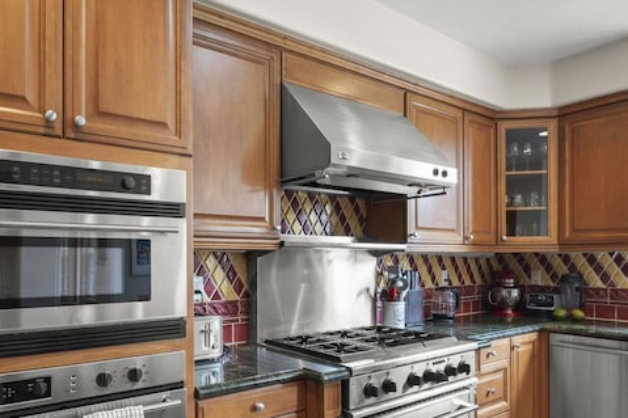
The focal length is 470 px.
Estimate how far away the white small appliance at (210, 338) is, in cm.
205.7
